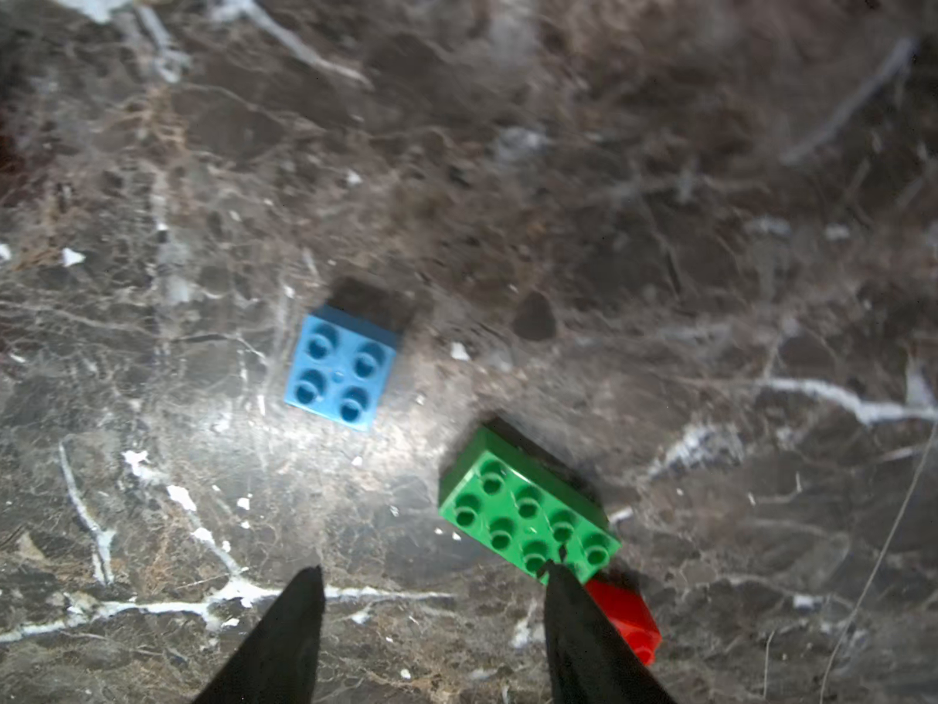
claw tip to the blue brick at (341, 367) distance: 7.0 centimetres.
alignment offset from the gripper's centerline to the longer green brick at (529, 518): 3.6 centimetres right and 2.5 centimetres down.
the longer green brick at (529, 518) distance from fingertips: 6.2 centimetres.
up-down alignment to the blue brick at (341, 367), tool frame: 2.6 centimetres up.
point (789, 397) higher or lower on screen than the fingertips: Higher.
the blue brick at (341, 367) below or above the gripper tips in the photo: Above.
